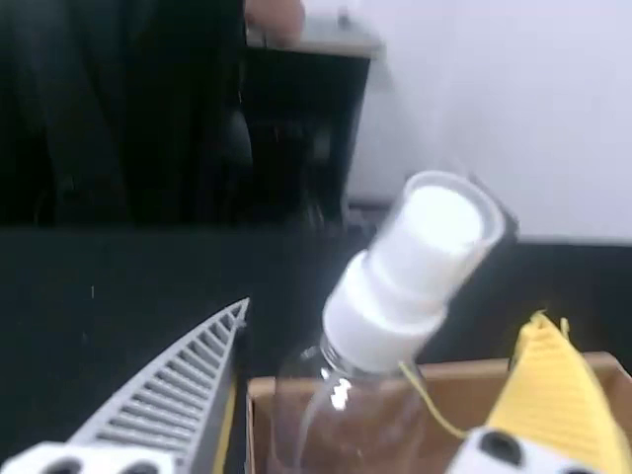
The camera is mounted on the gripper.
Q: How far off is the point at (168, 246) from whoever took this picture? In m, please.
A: That's 0.31 m.
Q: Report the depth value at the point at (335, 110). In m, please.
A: Depth: 1.52 m.
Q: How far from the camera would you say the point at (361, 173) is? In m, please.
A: Depth: 1.75 m.
